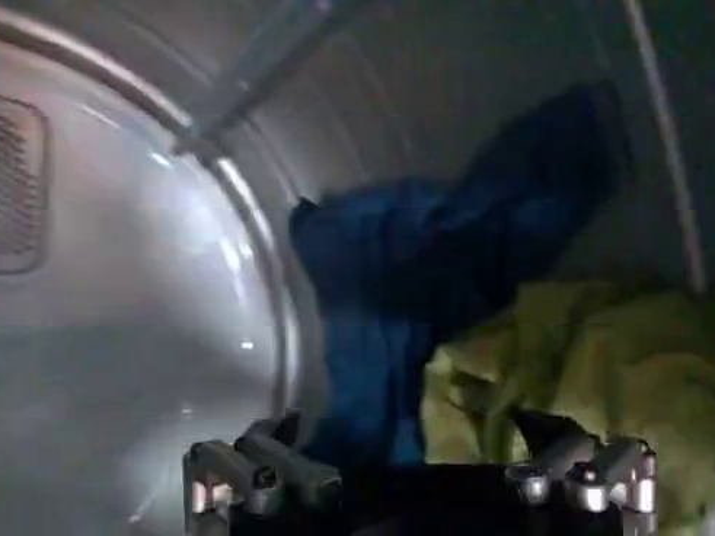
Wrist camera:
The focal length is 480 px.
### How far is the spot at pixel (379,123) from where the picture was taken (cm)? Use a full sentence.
The spot at pixel (379,123) appears at a camera distance of 30.3 cm.

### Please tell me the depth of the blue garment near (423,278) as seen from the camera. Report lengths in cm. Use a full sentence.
The blue garment near (423,278) has a depth from the camera of 30.4 cm.

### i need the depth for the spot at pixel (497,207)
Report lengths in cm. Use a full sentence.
From the lens, the spot at pixel (497,207) is about 29.6 cm away.

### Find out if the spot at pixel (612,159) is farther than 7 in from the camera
yes

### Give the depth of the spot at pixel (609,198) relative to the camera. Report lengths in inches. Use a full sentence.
From the viewpoint of this photo, the spot at pixel (609,198) is 11.6 in away.

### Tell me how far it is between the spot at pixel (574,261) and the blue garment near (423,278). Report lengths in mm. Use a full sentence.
As the crow flies, the spot at pixel (574,261) to the blue garment near (423,278) is 96 mm.

